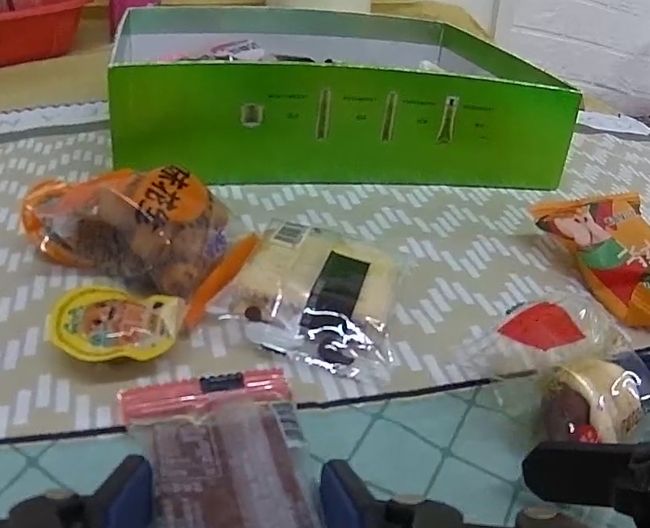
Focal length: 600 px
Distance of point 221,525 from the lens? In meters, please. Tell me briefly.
Roughly 0.132 metres.
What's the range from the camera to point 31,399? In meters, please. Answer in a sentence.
Point 31,399 sits about 0.175 metres away.
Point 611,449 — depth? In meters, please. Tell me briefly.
Around 0.137 metres.
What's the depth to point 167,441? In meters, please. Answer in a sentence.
That's 0.152 metres.
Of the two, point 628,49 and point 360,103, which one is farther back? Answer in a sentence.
My answer is point 628,49.
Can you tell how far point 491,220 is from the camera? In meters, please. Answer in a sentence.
It's about 0.322 metres away.
